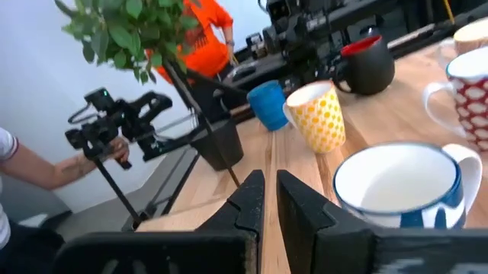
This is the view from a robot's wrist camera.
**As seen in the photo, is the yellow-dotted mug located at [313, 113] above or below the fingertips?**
Above.

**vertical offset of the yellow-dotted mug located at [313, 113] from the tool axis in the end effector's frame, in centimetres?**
4.8 down

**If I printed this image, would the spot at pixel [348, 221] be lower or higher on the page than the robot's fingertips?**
Lower.

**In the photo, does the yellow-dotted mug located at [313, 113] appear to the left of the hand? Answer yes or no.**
No.

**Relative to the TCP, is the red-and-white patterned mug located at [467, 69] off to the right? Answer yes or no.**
Yes.

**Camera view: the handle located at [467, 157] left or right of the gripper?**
right

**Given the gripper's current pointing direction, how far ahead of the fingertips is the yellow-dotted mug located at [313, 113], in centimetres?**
29.2

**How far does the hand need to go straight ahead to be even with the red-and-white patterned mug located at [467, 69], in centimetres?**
17.8

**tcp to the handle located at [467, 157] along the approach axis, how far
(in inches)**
2.9

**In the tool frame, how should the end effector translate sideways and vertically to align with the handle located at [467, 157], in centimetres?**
15.5 right, then 2.4 down

